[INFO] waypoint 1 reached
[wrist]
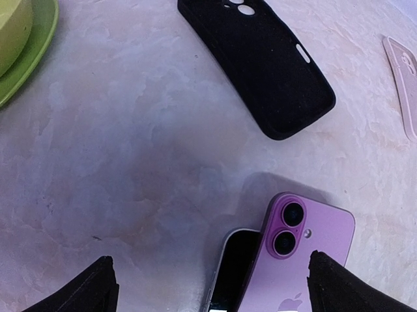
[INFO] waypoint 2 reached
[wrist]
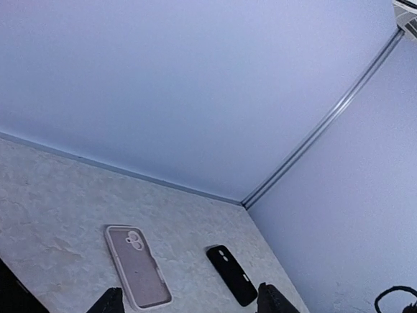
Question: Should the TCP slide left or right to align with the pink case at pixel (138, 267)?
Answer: left

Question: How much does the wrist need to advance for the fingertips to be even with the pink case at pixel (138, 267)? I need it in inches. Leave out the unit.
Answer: 8.5

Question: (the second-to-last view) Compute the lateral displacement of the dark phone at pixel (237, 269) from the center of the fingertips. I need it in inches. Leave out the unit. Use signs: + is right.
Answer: +0.6

